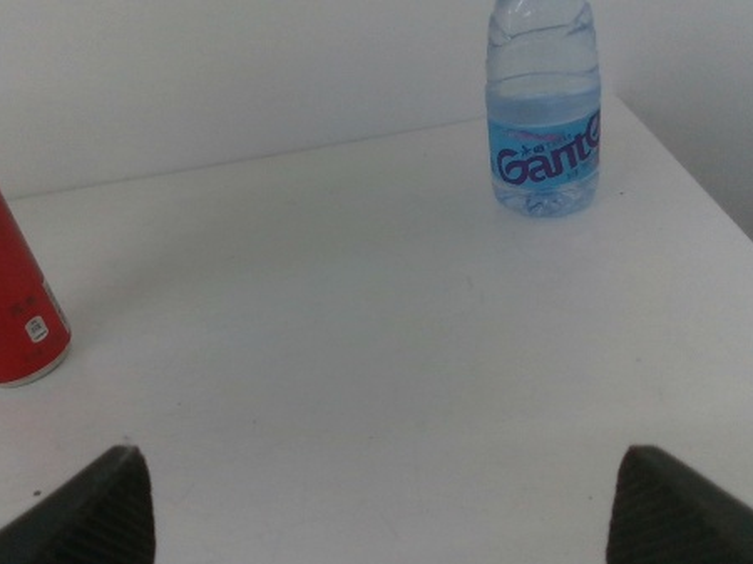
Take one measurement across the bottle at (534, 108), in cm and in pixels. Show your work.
Real size ≈ 6.3 cm
Endpoints: (487, 108), (599, 108)
Size in the image = 599 − 487 = 112 px
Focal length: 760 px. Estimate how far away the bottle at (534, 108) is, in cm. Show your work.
Depth = focal length × real size / size in the image = 760 × 6.3 / 112 = 42.8 cm
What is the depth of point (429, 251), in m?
0.456
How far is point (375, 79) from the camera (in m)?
0.600
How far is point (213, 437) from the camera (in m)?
0.351
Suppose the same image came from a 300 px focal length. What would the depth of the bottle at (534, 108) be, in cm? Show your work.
Depth = focal length × real size / size in the image = 300 × 6.3 / 112 = 16.9 cm
